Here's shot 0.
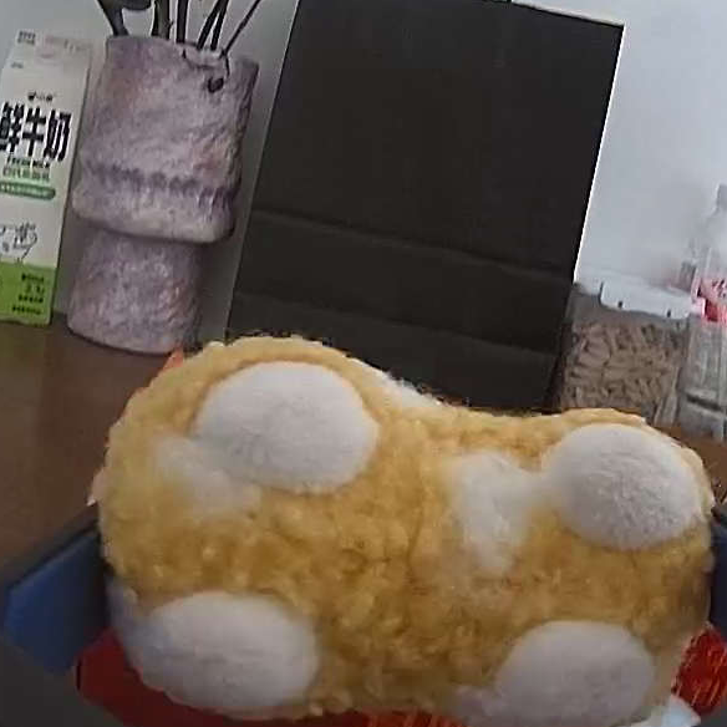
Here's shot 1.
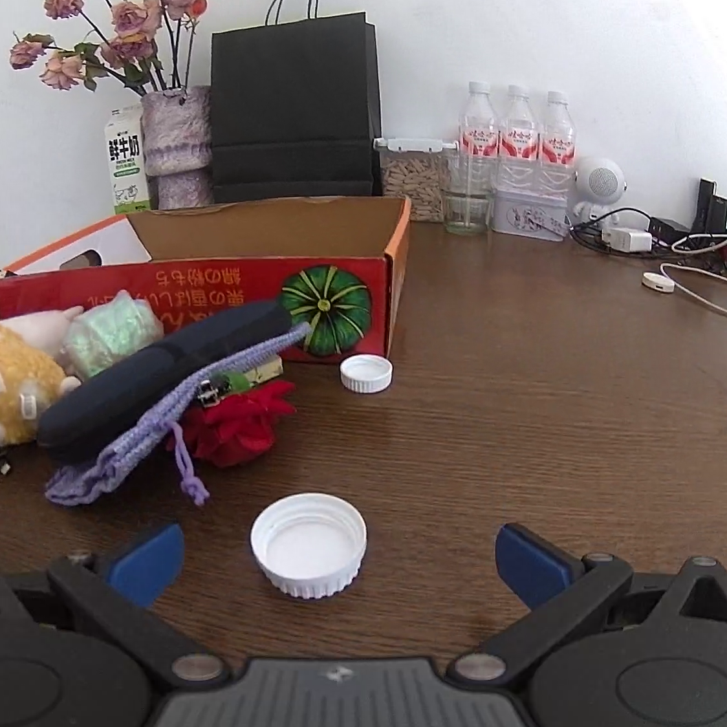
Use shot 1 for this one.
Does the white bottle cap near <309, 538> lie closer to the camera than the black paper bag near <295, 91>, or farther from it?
Closer.

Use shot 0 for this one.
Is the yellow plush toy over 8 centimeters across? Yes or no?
No.

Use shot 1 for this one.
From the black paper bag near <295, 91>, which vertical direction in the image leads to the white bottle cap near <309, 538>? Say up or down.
Down.

